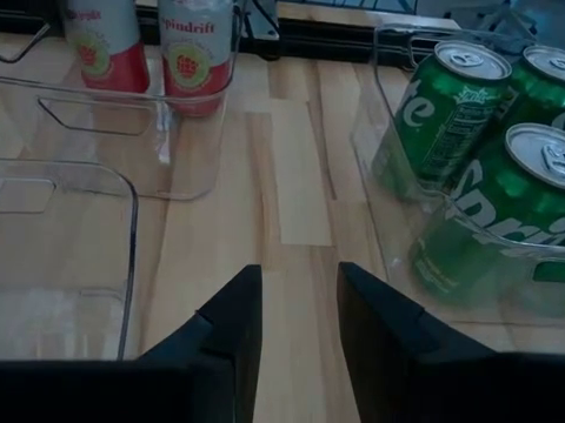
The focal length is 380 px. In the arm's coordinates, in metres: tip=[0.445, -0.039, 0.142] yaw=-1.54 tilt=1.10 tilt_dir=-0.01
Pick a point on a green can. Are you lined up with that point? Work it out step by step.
Green can: pixel (458, 82)
Spot straight below the gripper: (252, 420)
Offset right in the image ≈ 0.129 m
Offset up in the image ≈ 0.182 m
Image right, in the arm's axes = (cos(yaw), sin(yaw)) = (cos(-1.54), sin(-1.54)) = (0.031, -1.000)
Image up, in the arm's axes = (-sin(yaw), cos(yaw)) = (1.000, 0.031)
Move = offset right × image right + offset up × image up = 0.129 × (0.031, -1.000) + 0.182 × (1.000, 0.031) = (0.186, -0.123) m
Target = tip + move = (0.445, -0.039) + (0.186, -0.123) = (0.631, -0.162) m
Length of the move = √(0.186² + (-0.123)²) = 0.223 m
Lined up (within 0.02 m)? 0.223 ≥ 0.02, so no
